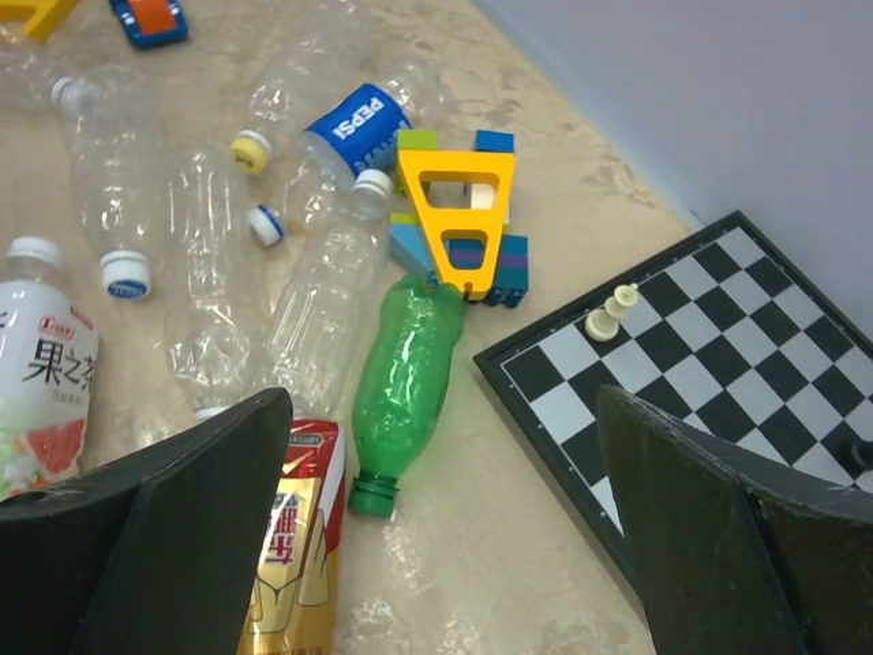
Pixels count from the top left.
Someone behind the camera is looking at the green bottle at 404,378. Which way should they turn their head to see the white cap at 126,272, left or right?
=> left
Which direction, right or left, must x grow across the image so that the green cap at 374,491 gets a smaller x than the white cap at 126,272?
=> left
